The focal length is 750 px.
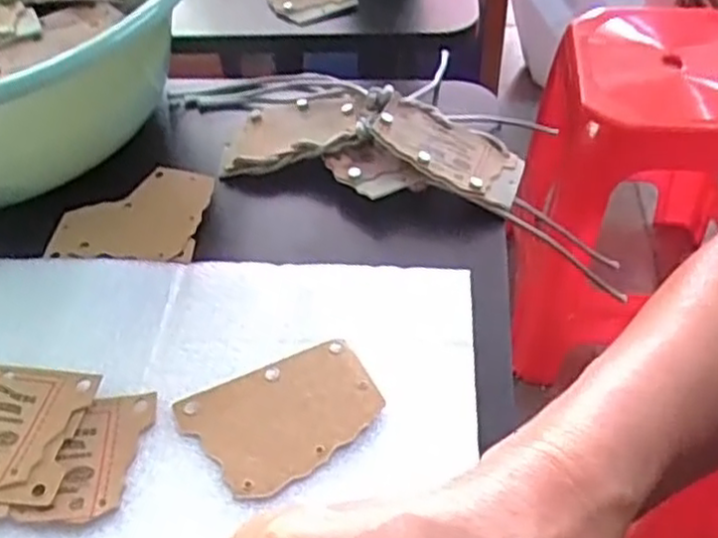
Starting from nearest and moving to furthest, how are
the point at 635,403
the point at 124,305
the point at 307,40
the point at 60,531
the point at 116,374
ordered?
1. the point at 635,403
2. the point at 60,531
3. the point at 116,374
4. the point at 124,305
5. the point at 307,40

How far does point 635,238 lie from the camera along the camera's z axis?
1407 mm

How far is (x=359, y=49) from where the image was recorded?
1.854 feet

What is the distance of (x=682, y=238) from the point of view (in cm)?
148.4

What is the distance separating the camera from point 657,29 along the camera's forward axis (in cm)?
115.7

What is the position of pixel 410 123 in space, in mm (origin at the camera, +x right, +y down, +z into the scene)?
(29, -82, 422)

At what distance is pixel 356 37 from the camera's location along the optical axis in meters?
0.560

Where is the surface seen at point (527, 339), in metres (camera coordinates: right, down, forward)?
(0.262, 0.110, 1.161)

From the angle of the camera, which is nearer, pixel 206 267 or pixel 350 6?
pixel 206 267

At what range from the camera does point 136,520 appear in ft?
0.898

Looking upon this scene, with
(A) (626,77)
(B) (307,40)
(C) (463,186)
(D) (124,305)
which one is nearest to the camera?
(D) (124,305)

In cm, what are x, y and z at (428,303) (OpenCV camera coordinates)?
(3.2, 1.6, 34.3)

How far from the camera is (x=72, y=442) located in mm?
298

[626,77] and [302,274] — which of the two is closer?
[302,274]

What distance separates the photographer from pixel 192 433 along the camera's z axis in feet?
0.980

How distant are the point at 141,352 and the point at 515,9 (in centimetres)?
183.9

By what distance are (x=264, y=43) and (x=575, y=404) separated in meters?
0.427

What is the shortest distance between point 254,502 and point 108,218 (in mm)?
205

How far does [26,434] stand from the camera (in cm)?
29.8

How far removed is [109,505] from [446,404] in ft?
0.450

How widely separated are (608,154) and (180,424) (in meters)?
0.837

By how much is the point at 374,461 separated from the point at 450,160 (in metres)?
0.185
